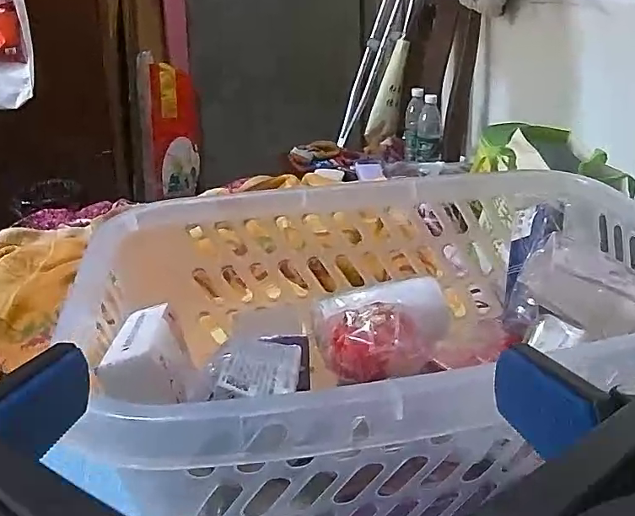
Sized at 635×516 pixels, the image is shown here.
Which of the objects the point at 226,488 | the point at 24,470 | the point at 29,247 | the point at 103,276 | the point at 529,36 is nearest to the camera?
the point at 24,470

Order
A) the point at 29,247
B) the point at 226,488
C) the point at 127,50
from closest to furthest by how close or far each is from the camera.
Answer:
the point at 226,488 < the point at 29,247 < the point at 127,50

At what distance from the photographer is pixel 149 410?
0.178 m

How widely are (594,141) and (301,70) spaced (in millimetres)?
1693

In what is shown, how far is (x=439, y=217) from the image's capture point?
0.359 meters

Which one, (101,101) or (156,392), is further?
(101,101)

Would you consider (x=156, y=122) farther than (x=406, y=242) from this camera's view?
Yes

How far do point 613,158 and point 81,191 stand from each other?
1.910 m

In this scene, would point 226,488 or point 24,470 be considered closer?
point 24,470

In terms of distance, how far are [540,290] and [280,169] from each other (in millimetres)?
2514

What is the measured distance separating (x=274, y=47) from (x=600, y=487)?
264.4 centimetres

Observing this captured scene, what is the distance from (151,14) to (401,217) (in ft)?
7.776

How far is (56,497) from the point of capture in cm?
6.9

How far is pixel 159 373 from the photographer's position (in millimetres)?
227

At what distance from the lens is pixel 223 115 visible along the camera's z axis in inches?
102.65

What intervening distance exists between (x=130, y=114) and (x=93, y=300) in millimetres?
2330

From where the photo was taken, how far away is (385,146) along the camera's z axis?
1789 mm

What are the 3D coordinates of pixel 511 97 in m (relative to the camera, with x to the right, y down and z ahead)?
(0.471, -0.380, 1.430)

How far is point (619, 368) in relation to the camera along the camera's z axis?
196mm

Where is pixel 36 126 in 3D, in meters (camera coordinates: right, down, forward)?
(-1.057, -0.482, 2.163)

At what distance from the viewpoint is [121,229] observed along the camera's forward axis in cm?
31.5

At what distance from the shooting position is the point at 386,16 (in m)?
1.820

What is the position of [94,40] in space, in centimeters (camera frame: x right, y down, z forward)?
(-81.6, -78.5, 209.5)
